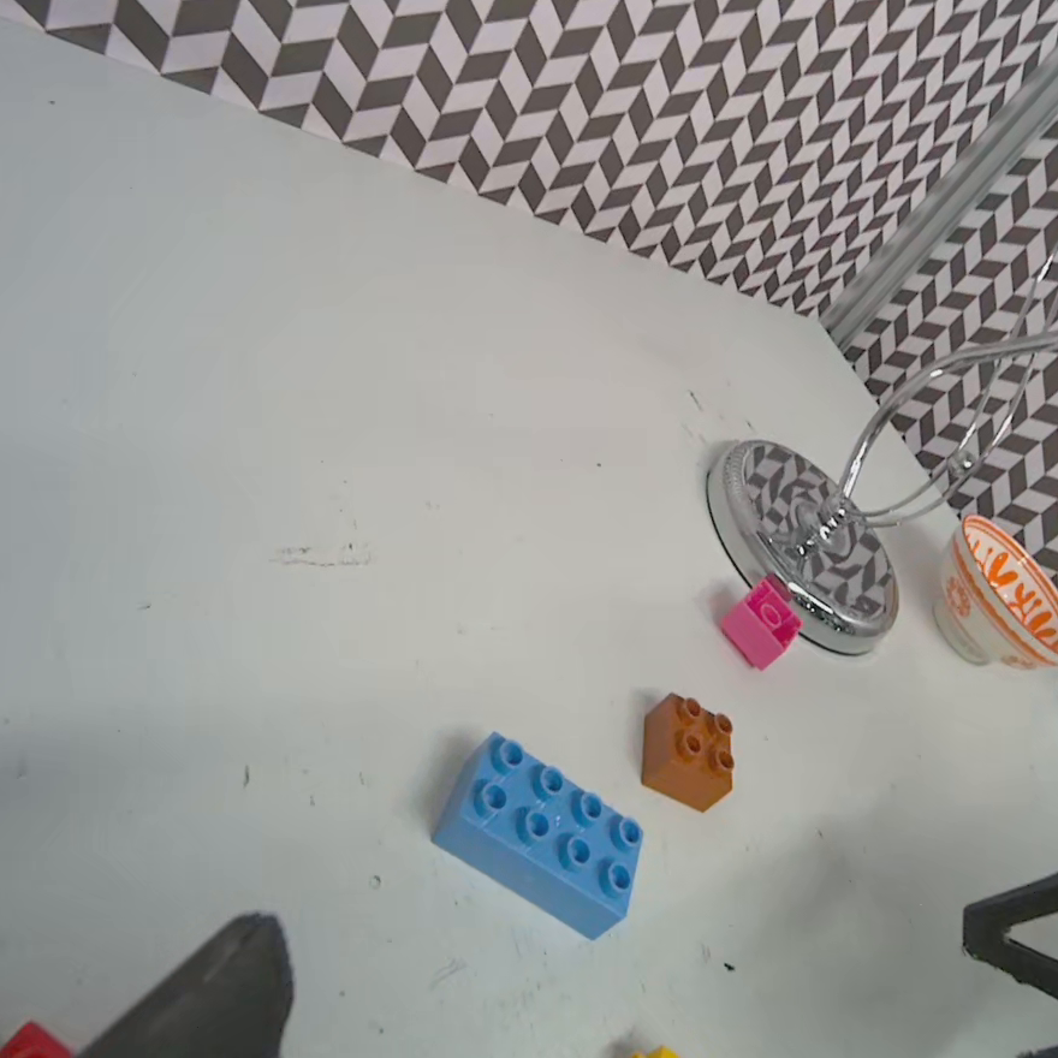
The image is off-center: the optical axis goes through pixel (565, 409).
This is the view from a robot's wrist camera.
Question: What is the position of the brown square expressed in the camera frame? Axes: x right, y down, z forward. Answer in inches.
Answer: (0.7, 4.1, 12.7)

